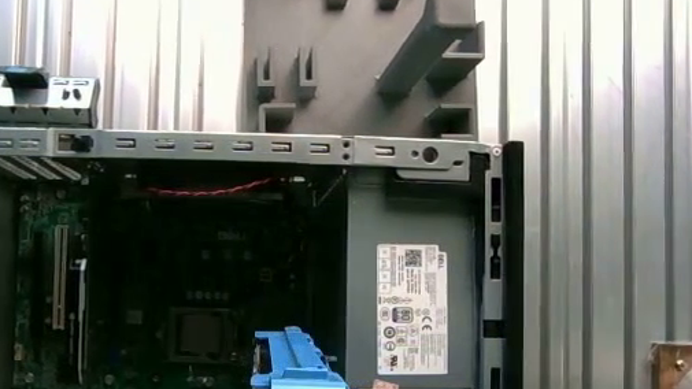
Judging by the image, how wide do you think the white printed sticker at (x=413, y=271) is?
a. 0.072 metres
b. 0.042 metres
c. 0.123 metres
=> b
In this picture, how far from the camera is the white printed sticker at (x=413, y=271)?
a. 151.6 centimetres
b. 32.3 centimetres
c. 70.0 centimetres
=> b
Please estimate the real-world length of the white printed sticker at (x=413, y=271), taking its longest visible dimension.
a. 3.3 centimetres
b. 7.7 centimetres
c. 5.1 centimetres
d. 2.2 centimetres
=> b
